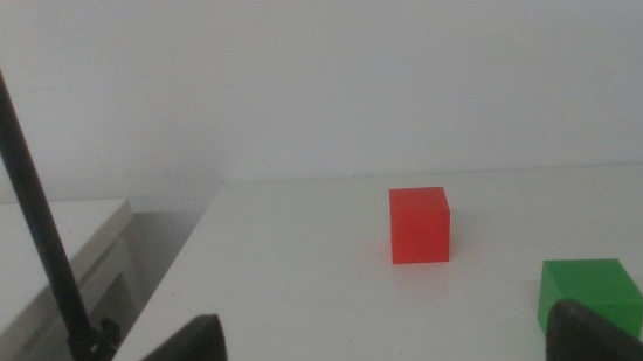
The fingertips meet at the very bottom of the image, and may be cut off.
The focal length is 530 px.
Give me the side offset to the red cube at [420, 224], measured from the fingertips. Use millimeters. right by 37
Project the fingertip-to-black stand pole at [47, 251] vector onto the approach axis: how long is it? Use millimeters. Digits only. 272
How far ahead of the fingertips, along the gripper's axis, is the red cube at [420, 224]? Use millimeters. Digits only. 326
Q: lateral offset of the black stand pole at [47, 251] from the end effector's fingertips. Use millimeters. left by 255
